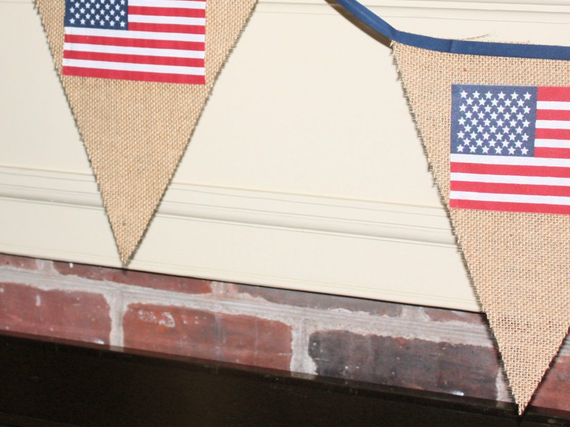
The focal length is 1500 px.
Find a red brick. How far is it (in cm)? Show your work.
Position in the image: (405, 362)
Opposite edges: (308, 349), (496, 374)
Size in pixels = √((496 - 308)² + (374 - 349)²) = 190 px
True size ≈ 18.3 cm
Distance = focal length · true size / size in pixels = 1500 · 18.3 / 190 = 144.5 cm
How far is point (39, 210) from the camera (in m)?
1.50
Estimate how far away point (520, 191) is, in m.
1.30
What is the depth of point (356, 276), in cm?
140.0
